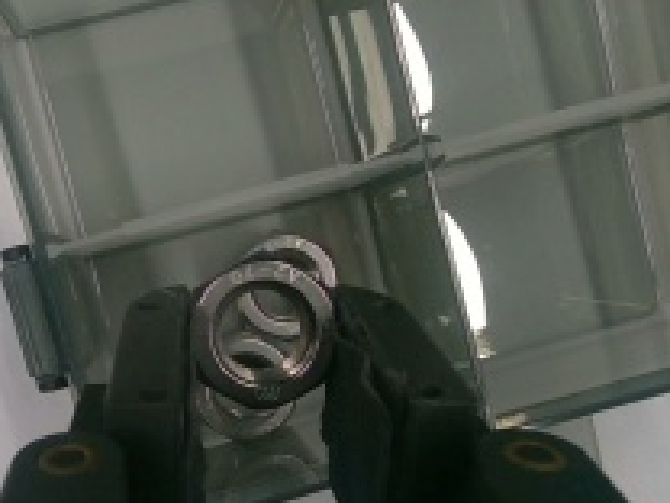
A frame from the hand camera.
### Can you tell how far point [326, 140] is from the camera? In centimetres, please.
15.6 cm.

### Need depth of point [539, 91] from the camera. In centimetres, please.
17.0 cm.

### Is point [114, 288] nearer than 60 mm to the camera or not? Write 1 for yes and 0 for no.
0

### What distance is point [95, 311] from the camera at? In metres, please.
0.143 m.

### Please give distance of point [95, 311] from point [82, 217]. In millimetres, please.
20 mm.

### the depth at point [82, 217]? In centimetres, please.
14.3 cm.

